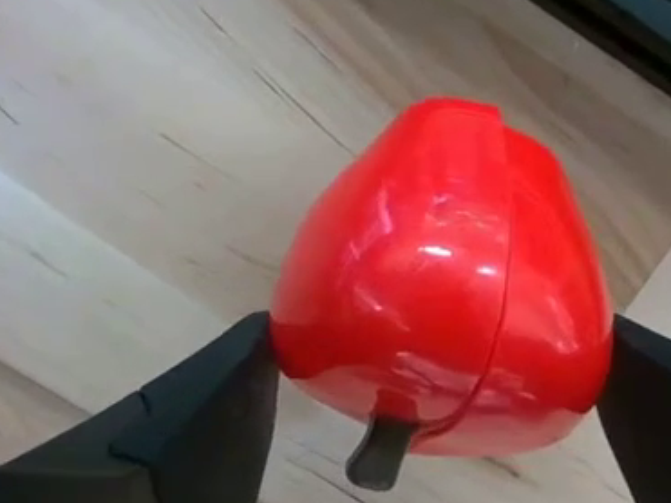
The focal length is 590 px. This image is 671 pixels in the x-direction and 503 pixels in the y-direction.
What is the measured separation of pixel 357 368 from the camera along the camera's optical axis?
8.7 centimetres

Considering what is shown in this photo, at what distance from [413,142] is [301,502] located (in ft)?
0.297

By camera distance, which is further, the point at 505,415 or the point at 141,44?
the point at 141,44

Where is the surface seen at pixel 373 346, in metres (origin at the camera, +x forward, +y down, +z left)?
(0.084, 0.014, -0.006)

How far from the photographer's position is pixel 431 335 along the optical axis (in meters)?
0.082

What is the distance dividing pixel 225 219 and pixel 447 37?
0.211 feet

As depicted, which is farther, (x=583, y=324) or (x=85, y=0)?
(x=85, y=0)

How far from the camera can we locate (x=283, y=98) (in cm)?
13.2

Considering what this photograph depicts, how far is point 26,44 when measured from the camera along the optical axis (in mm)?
138

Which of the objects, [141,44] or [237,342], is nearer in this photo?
[237,342]

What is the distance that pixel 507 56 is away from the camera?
0.414 ft

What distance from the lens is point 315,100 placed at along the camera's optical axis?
0.132m

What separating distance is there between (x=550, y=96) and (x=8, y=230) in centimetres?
12.6

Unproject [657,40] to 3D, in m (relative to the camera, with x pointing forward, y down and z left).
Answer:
(0.110, -0.042, -0.064)

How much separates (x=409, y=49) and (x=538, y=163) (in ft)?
0.159

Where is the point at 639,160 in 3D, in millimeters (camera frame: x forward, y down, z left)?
(125, -20, -68)

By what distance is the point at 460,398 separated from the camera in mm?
84

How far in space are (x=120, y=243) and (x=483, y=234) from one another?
0.089 meters

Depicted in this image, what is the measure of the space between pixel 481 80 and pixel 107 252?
93 mm

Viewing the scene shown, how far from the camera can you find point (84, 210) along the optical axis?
13.9 centimetres

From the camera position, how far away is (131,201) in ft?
0.452
